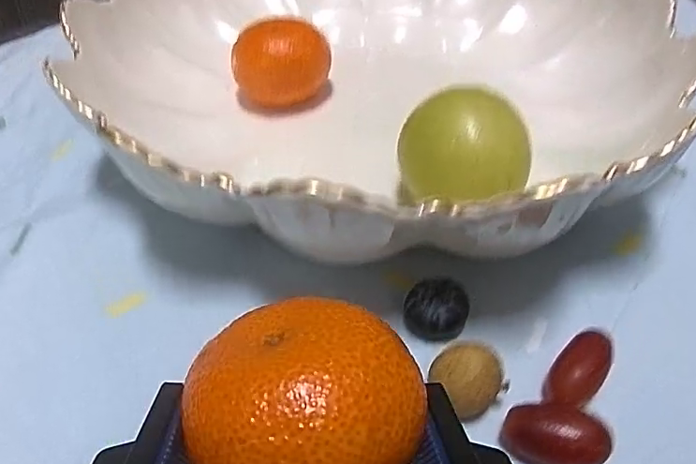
Of the big orange at (x=304, y=407) and the yellowish fruit at (x=471, y=373), the camera is closer to the big orange.
Side to side, the width of the small mandarin at (x=278, y=60) is about two inches.
Comparing the small mandarin at (x=278, y=60) with the scalloped white bowl, the nearer to the camera is the small mandarin.
